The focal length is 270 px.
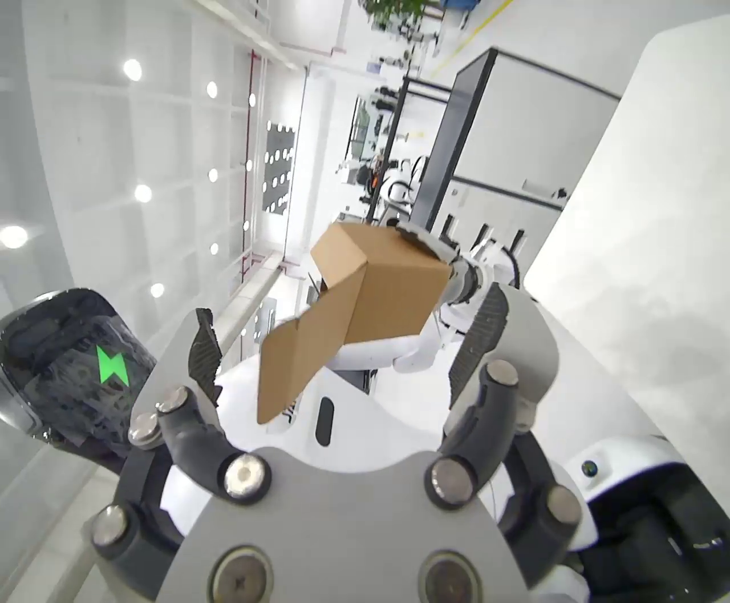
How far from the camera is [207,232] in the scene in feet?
18.62

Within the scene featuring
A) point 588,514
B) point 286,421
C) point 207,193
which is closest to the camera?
point 286,421

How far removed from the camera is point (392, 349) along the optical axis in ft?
2.08

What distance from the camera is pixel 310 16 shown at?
17.866 feet

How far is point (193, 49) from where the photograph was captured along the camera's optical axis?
4.46m

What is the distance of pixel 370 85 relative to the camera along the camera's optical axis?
5840mm

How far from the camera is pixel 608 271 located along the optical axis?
497 mm

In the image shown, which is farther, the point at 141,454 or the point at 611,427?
the point at 611,427

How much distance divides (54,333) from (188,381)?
1.169ft

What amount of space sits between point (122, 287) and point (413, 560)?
5.46 meters

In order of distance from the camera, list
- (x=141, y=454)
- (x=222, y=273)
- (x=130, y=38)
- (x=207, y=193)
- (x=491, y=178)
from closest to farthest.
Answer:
1. (x=141, y=454)
2. (x=491, y=178)
3. (x=130, y=38)
4. (x=207, y=193)
5. (x=222, y=273)

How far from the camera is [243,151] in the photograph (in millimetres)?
6349

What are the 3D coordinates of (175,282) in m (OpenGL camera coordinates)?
(-3.426, 0.193, -5.106)

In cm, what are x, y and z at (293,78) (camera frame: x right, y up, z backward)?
(-143.2, 491.7, -605.0)

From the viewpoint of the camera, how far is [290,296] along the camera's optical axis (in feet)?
23.84

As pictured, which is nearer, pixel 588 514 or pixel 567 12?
pixel 588 514

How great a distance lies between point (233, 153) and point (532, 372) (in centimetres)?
740.3

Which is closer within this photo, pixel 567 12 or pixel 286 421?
pixel 286 421

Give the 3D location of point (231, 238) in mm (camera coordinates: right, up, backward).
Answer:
(-3013, 1308, -6531)

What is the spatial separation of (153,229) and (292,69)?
15.332 feet

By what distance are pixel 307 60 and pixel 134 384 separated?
7663 mm

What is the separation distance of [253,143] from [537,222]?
7185 millimetres

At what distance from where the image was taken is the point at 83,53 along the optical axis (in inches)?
116.09
